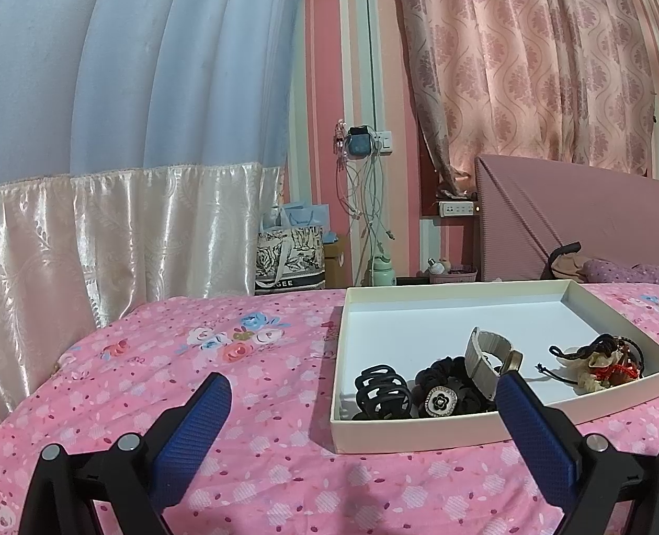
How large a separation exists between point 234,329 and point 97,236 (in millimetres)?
280

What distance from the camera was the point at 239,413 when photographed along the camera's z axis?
23.8 cm

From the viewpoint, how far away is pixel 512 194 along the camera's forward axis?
43.70 inches

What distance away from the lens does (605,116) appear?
100.6 centimetres

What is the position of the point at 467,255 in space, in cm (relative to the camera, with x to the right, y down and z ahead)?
(58.1, -5.5, 128.3)

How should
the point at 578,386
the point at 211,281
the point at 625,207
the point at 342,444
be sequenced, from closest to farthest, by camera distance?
the point at 342,444 → the point at 578,386 → the point at 211,281 → the point at 625,207

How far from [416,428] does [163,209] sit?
1.906 feet

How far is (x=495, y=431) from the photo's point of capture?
17.7 centimetres

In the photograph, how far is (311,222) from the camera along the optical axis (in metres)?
1.255

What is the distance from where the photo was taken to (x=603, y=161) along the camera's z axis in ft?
3.588

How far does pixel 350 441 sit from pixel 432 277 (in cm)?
114.5

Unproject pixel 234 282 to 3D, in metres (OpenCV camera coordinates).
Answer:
(-0.231, 0.035, 0.763)

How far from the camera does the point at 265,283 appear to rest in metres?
0.886

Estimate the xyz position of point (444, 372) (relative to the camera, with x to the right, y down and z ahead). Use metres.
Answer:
(0.086, 0.079, 0.223)

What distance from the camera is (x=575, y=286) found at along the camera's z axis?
355 millimetres

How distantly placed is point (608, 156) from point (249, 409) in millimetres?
1785

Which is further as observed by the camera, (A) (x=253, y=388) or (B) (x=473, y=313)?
(B) (x=473, y=313)

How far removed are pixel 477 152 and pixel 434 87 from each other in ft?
1.062

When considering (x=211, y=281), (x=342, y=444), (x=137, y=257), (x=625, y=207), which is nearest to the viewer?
(x=342, y=444)

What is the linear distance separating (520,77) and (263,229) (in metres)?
1.216

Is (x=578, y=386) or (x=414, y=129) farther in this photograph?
(x=414, y=129)

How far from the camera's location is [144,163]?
473mm
